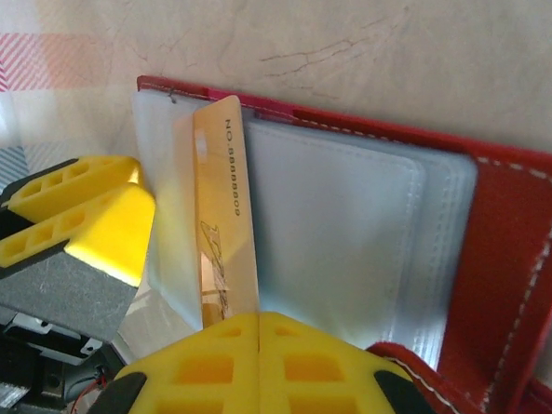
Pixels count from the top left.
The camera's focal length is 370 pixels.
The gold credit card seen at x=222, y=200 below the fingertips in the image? No.
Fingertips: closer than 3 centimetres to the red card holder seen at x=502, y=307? No.
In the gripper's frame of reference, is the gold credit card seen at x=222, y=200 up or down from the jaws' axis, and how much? Up 2.4 centimetres.
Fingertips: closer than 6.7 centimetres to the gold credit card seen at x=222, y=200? Yes.
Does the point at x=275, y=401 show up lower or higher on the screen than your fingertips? Lower.
